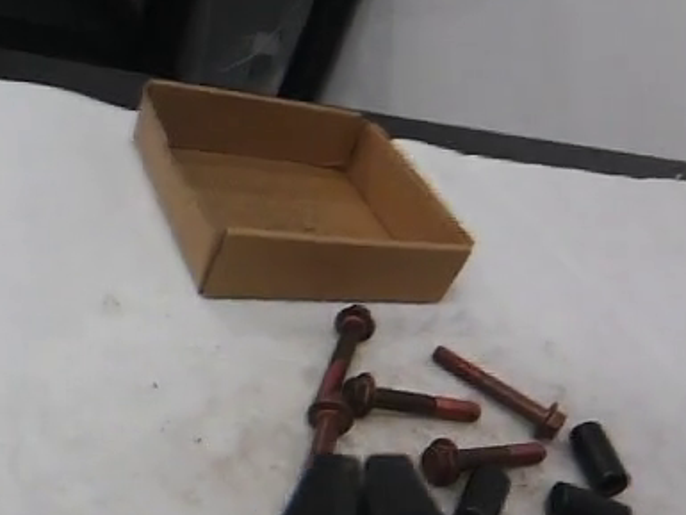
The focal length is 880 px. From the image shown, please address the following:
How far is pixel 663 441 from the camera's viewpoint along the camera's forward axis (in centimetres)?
46.9

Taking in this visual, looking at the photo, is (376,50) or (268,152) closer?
(268,152)

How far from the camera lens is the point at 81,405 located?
1.110 ft

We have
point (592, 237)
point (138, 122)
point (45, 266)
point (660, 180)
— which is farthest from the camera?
point (660, 180)

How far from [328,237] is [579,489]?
0.540ft

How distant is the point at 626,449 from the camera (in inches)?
17.68

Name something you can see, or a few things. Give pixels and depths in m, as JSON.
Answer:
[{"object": "box", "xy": [280, 262], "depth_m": 0.429}]

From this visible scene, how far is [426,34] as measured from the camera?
1.377m

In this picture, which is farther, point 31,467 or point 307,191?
point 307,191

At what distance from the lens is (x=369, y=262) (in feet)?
1.490

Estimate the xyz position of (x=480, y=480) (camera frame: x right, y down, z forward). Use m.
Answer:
(0.057, 0.093, 0.366)

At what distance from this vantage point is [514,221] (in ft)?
2.091

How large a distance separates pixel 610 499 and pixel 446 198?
287mm

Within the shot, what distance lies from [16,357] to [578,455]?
0.861 feet

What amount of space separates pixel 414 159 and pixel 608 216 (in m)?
0.174

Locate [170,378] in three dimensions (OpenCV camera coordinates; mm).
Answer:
(-72, 51, 368)

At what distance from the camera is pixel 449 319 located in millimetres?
491

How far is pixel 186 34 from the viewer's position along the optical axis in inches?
80.59
